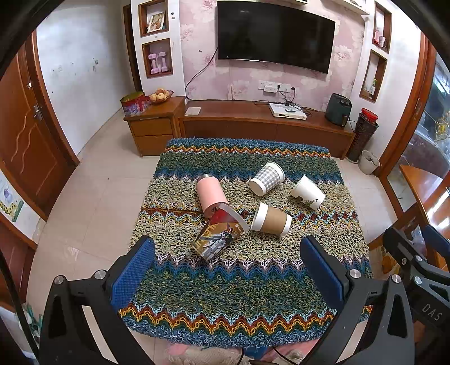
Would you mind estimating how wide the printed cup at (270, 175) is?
2.3in
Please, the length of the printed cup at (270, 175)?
4.1in
